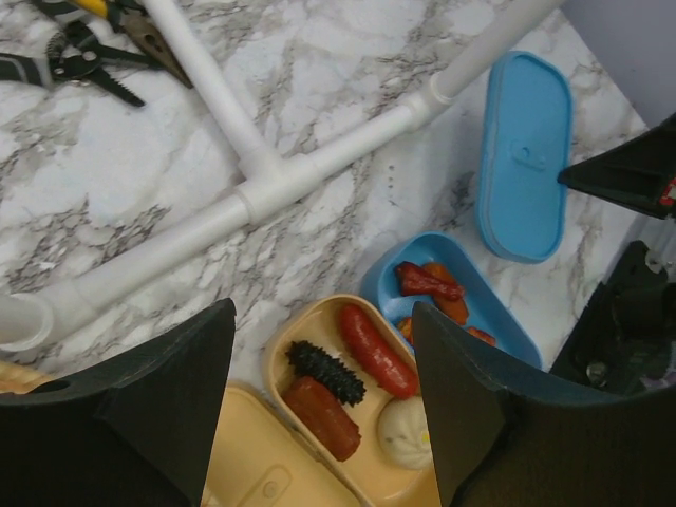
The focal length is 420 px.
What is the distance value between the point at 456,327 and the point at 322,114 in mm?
318

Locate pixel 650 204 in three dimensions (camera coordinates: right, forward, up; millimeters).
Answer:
(244, 324, 43)

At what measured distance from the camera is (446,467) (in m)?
0.104

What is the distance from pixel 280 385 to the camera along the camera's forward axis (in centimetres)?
32.6

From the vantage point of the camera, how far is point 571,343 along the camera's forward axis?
0.458m

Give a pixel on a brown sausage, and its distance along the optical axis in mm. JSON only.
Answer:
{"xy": [322, 414], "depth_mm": 314}

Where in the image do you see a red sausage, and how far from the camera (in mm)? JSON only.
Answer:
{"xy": [375, 351], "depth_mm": 335}

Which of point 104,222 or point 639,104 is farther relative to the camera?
point 639,104

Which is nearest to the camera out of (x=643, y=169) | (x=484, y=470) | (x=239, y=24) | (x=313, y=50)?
(x=484, y=470)

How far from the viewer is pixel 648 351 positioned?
496 mm

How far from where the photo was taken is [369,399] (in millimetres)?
351

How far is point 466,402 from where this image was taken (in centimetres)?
8.7

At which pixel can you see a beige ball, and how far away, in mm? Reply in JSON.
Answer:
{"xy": [407, 433], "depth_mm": 329}

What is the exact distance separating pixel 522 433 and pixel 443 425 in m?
0.049

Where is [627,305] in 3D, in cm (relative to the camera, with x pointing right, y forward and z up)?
(32.2, 46.0, -5.3)

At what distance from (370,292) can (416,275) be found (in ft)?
0.164

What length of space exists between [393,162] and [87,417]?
0.378 metres

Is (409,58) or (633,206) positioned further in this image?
(409,58)

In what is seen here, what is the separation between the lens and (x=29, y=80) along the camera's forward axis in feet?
0.970

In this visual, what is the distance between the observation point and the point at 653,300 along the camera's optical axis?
0.436 metres
